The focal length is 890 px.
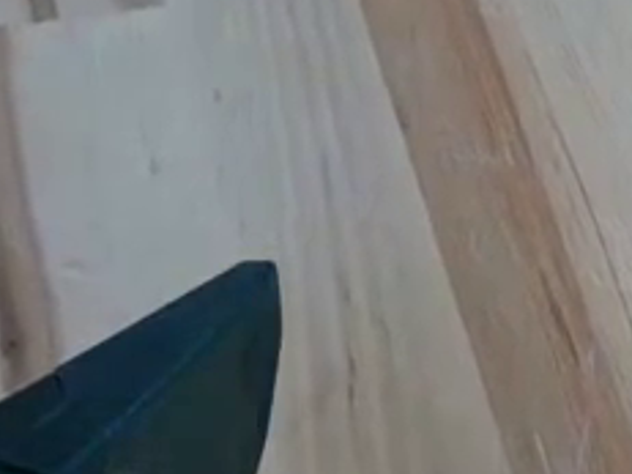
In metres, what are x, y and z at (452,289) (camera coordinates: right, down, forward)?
(0.030, 0.011, 0.188)

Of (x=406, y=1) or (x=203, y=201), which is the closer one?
(x=203, y=201)

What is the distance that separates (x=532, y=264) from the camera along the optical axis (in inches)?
7.59

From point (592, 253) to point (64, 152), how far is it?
0.115m

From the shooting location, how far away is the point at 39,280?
6.98 inches

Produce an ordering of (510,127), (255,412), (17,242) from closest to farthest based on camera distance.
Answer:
(255,412)
(17,242)
(510,127)

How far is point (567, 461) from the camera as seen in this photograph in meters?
0.180

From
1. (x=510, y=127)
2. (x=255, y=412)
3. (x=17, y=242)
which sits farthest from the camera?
(x=510, y=127)

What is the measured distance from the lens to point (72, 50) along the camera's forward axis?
19.3 cm

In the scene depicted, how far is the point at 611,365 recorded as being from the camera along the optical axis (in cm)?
18.8

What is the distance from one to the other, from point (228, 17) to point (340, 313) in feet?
0.235

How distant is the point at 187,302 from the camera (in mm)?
96

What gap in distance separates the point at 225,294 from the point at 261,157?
0.096 m

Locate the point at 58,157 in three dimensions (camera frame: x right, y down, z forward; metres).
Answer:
(-0.050, -0.016, 0.185)

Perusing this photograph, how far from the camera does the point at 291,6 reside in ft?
0.672

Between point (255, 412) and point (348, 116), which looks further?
point (348, 116)

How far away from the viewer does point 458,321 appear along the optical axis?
186 millimetres

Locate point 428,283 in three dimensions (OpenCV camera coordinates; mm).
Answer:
(24, 10, 188)

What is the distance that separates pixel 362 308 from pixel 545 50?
3.21 inches

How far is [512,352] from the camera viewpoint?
0.610 ft

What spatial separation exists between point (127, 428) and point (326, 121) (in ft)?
0.434

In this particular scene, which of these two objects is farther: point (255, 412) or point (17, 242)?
point (17, 242)
